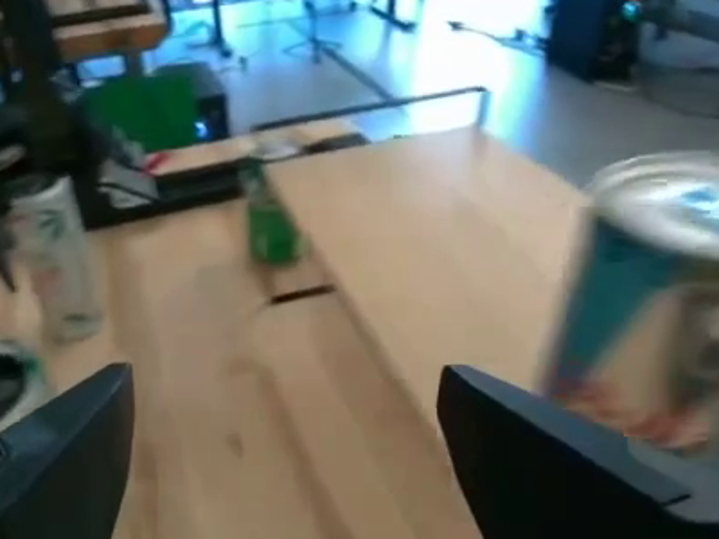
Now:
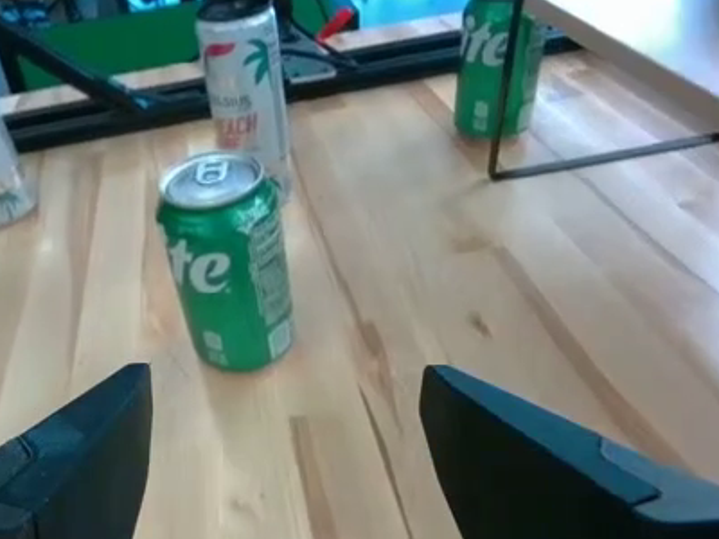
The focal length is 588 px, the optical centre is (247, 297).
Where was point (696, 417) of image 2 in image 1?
[380, 516]
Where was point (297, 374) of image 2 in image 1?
hidden
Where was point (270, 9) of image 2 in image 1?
[64, 181]
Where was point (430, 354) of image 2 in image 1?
[191, 475]
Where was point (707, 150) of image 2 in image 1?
hidden
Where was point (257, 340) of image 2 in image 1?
hidden
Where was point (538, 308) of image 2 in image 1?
[284, 425]
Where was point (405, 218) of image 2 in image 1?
[195, 342]
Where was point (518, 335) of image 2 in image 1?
[265, 452]
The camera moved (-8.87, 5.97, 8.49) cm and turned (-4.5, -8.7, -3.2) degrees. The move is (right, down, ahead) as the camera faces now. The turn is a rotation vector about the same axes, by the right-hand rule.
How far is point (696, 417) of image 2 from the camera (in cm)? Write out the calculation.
In image 1: (380, 516)
Lens distortion: small
With the camera's turn undone = (380, 516) rotated by (4.5, 8.7, 3.2) degrees = (461, 483)
Parallax in x = 461 - 696 = -235 px
Pixels from centre = 461 - 247 = 214 px
Depth = (focal length × move right - pixels from centre × move ahead) / parallax = (588 × (-8.87) - 214 × 8.49) / (-235) = (-5215.56 - 1816.86) / (-235) = -7032.42 / (-235) = 29.9 cm
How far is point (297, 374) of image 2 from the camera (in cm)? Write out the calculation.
In image 1: hidden, so can't triangulate
Depth ≈ 35.2 cm
